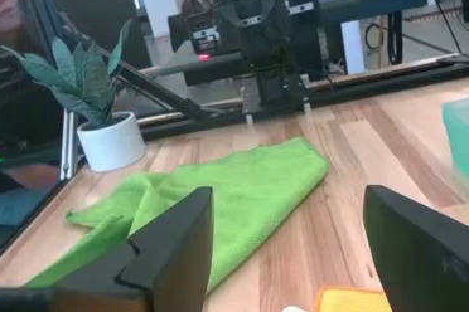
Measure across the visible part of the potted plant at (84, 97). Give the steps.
Real size ≈ 19.4 cm
Opposite edges: (73, 52), (102, 170)
Size in pixels = √((102 - 73)² + (170 - 52)²) = 122 px
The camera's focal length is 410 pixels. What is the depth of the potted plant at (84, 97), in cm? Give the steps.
Distance = focal length · real size / size in pixels = 410 · 19.4 / 122 = 65.2 cm
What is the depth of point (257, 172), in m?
0.54
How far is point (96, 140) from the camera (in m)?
0.66
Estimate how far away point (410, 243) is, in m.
0.08
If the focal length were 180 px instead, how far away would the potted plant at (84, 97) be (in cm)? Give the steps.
Distance = focal length · real size / size in pixels = 180 · 19.4 / 122 = 28.6 cm
